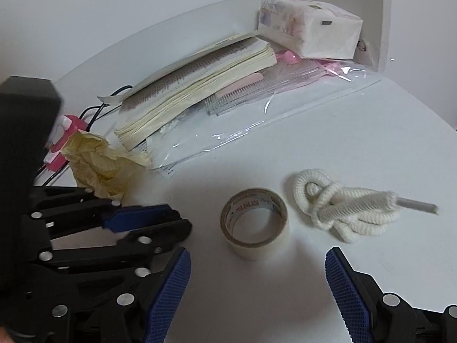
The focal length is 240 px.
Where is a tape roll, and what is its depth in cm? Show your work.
Location: (250, 199)
Opposite edges: (237, 193), (274, 252)
Apparent span = sqrt((274 - 237)^2 + (252 - 193)^2) = 70 px
Physical span ≈ 4.8 cm
Depth = focal length * physical span / apparent span = 240 * 4.8 / 70 = 16.5 cm
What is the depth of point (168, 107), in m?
0.242
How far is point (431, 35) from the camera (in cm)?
48.0
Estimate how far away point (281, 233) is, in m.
0.148
